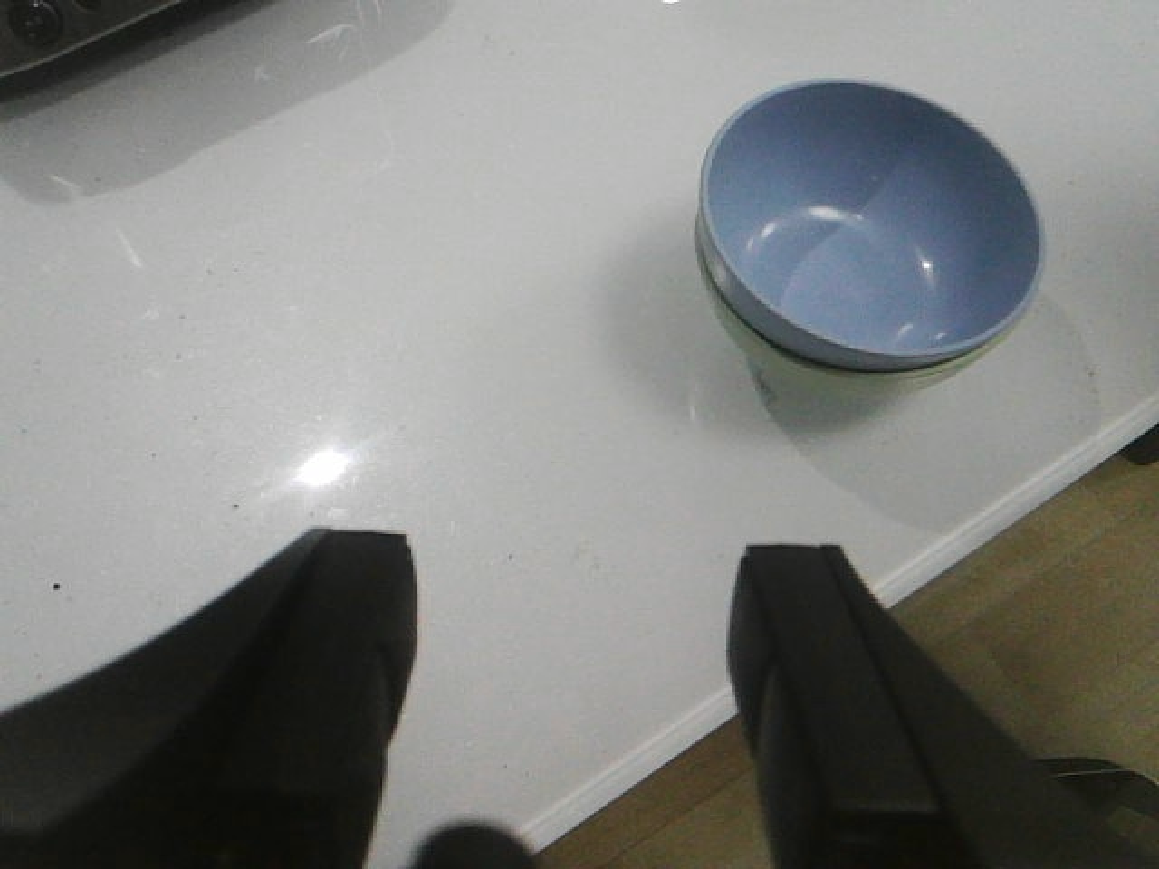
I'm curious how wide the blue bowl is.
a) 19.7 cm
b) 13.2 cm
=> b
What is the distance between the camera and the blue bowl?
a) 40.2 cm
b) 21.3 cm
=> a
